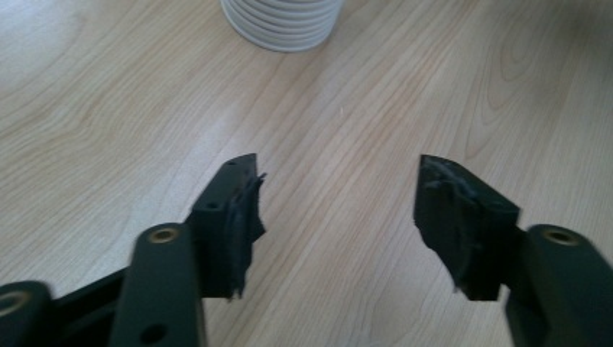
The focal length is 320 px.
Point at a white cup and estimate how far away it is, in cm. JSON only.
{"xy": [286, 25], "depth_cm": 16.8}
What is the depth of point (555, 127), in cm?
21.5
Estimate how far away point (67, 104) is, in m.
0.151
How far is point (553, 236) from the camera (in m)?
0.067
